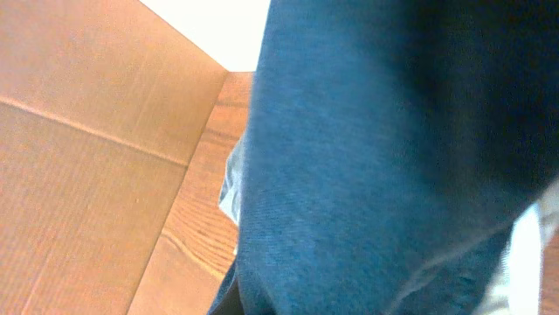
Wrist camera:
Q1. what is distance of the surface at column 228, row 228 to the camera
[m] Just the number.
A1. 0.443

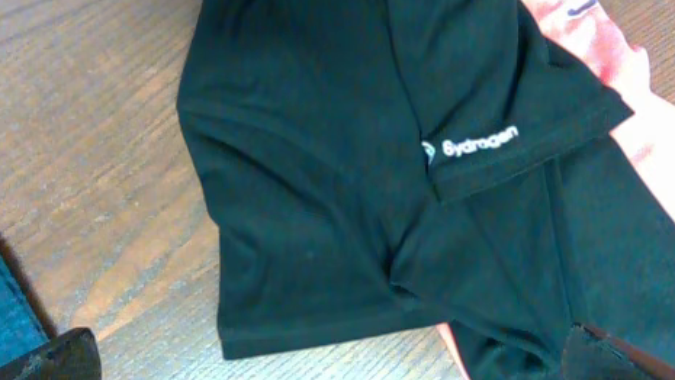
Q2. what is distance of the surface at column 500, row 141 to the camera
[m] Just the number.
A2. 0.306

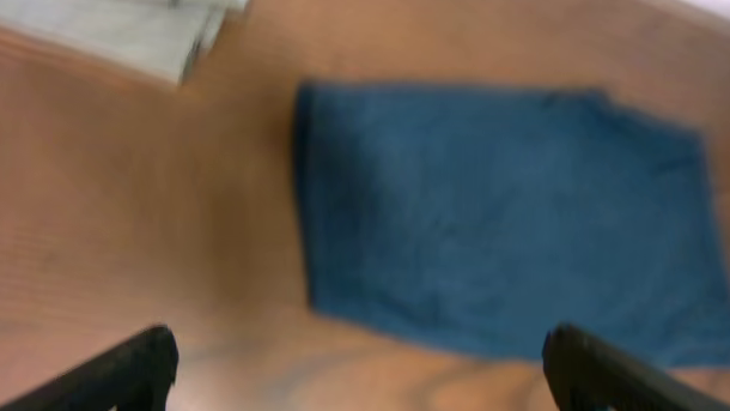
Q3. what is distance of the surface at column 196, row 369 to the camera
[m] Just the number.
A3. 0.267

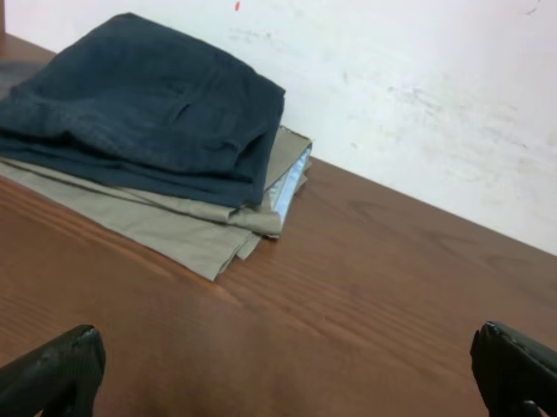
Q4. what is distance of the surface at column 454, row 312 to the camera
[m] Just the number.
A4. 0.408

